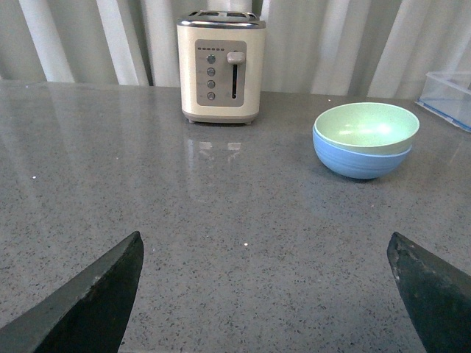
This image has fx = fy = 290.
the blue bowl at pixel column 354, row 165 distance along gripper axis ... 10.3 inches
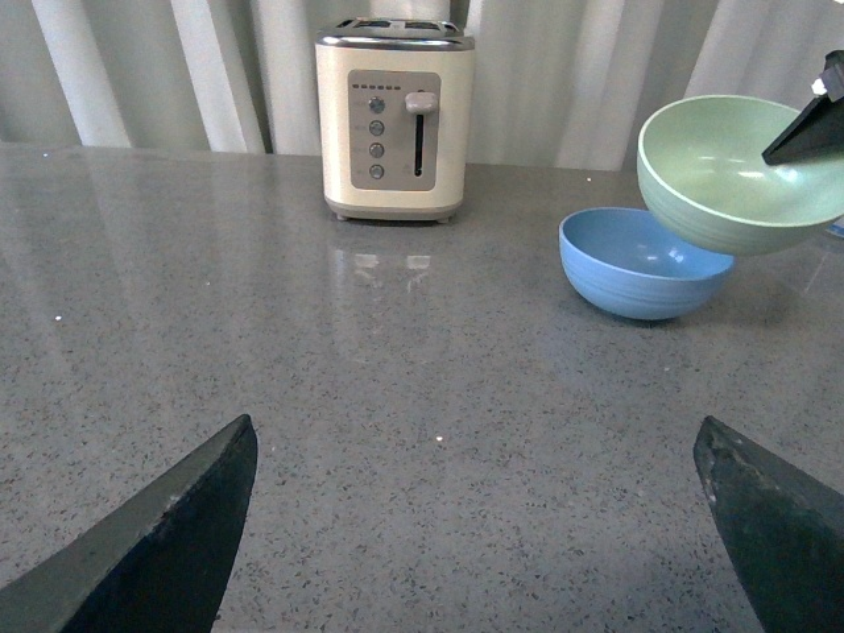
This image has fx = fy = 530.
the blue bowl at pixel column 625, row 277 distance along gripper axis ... 10.2 inches
